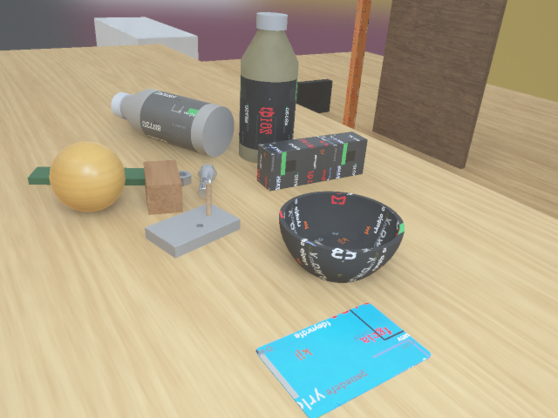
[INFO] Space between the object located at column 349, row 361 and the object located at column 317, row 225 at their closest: 18 mm
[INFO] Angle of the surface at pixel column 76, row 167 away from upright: 38°
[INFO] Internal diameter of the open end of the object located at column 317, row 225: 80 mm
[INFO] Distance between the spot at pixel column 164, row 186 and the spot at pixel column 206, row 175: 61 mm
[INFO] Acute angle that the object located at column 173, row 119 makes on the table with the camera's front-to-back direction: 60°
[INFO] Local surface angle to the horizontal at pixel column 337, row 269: 67°
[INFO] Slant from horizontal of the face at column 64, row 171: 61°
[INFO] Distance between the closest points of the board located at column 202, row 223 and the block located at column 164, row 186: 15 mm
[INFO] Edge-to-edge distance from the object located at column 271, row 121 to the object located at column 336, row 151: 31 mm
